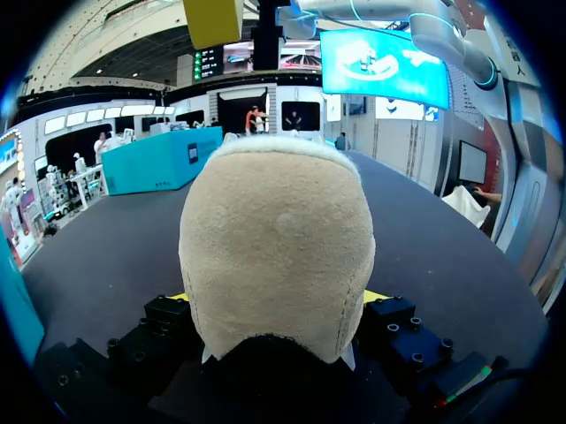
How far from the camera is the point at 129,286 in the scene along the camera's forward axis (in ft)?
0.439

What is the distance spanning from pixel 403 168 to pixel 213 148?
4.035 metres

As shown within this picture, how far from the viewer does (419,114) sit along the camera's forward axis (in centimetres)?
239.3

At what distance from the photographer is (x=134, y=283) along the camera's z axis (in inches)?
5.46

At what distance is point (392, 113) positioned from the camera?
3251 millimetres

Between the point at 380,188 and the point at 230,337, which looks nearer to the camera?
the point at 230,337

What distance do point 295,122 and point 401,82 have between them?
491.8 cm

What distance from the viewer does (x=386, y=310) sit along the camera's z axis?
2.44 inches

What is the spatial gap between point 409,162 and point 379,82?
285.3 centimetres

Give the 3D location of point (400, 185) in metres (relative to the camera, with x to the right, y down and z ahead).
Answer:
(0.314, -0.083, 0.420)

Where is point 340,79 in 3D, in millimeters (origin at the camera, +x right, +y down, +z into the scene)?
(467, -1087, 1147)

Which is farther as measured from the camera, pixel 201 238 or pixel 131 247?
pixel 131 247

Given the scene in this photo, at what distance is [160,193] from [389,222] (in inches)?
18.66

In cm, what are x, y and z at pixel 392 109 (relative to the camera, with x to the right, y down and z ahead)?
(251.6, -243.9, 319.0)

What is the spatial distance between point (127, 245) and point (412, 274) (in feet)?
1.164

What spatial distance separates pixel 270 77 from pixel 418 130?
449.2 centimetres

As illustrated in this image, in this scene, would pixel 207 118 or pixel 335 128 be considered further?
pixel 335 128

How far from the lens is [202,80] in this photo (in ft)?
14.545

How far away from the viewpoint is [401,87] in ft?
2.975

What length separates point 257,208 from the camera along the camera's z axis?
0.050m

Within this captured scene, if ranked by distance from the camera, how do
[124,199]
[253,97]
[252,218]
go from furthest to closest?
[253,97]
[124,199]
[252,218]

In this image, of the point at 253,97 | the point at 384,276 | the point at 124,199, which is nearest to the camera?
the point at 384,276

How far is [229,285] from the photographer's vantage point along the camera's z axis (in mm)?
50
